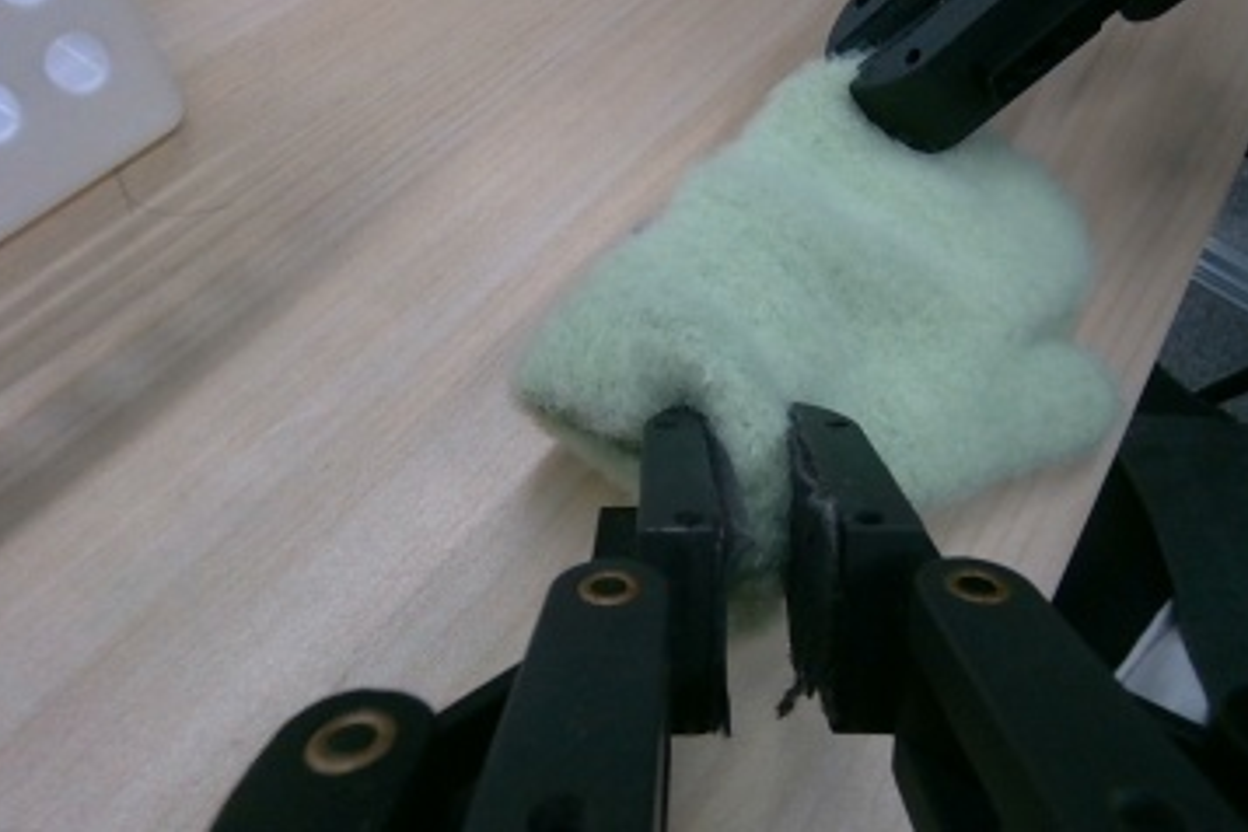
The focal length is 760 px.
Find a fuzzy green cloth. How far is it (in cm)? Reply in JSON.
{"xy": [851, 277], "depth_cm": 10.9}
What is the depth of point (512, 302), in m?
0.134
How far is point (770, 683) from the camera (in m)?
0.107
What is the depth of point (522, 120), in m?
0.155
